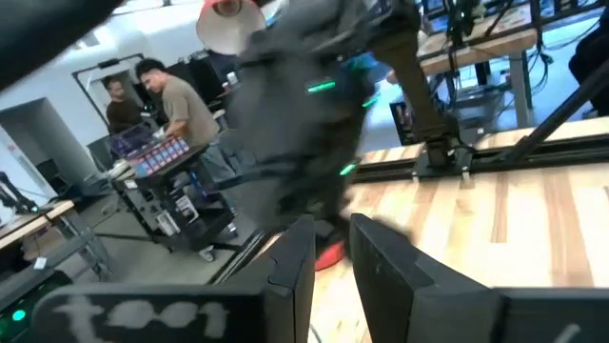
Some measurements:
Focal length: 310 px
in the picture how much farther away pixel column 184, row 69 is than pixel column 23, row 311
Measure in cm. About 162 cm
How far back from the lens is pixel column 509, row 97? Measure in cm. About 257 cm
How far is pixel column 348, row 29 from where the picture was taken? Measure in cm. About 22 cm
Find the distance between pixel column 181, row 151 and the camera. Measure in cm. About 236 cm
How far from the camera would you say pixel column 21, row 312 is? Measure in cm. About 204 cm
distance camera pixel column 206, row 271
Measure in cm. About 231 cm
